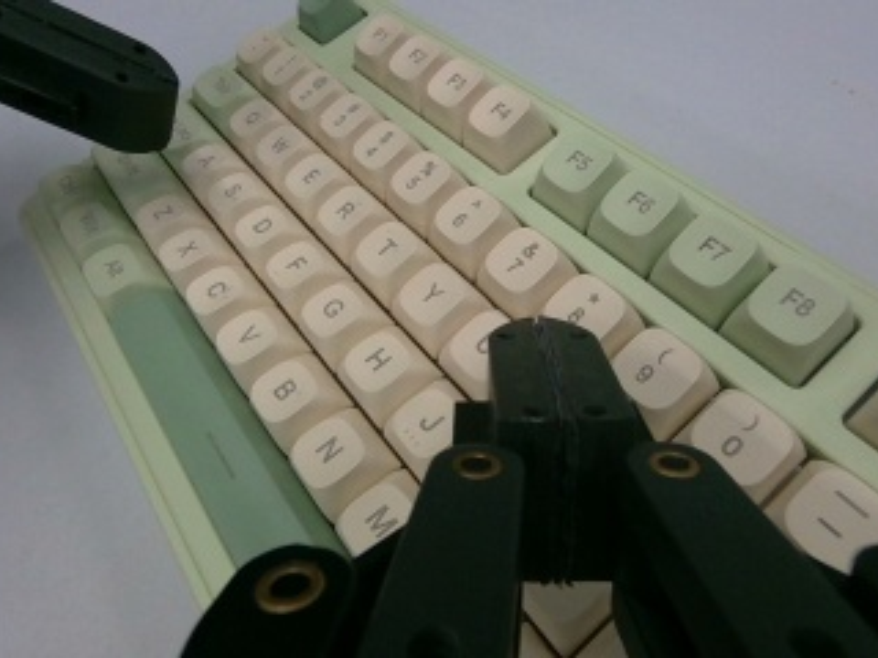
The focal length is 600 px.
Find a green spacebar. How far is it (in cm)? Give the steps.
Position in the image: (264, 514)
Endpoints: (179, 455), (248, 411)
Apparent size = √((248 - 179)² + (455 - 411)²) = 82 px
Physical size ≈ 1.7 cm
Depth = focal length · physical size / apparent size = 600 · 1.7 / 82 = 12.4 cm
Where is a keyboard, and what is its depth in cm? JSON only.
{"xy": [382, 206], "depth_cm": 15.9}
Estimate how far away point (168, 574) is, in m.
0.14
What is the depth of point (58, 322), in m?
0.19
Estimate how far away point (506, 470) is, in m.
0.07
